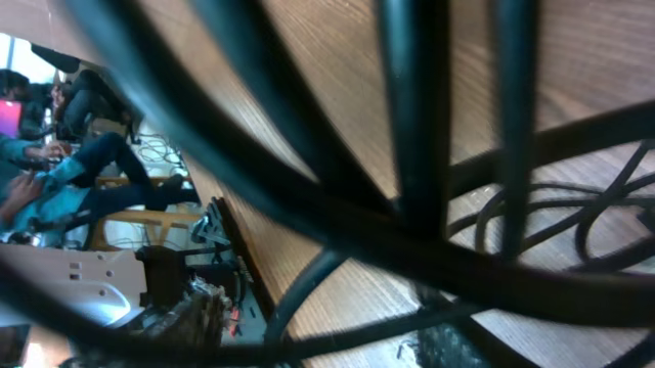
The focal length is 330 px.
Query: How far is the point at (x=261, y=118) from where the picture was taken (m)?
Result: That's 0.505 m.
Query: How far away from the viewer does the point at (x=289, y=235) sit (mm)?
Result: About 427 mm.
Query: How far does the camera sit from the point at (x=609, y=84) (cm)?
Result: It's roughly 21.8 cm from the lens.
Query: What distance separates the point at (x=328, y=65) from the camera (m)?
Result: 0.413 m from the camera.
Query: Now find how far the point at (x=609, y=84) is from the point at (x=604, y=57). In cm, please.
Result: Somewhere around 1.9 cm.
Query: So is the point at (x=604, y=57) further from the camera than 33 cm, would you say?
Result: No
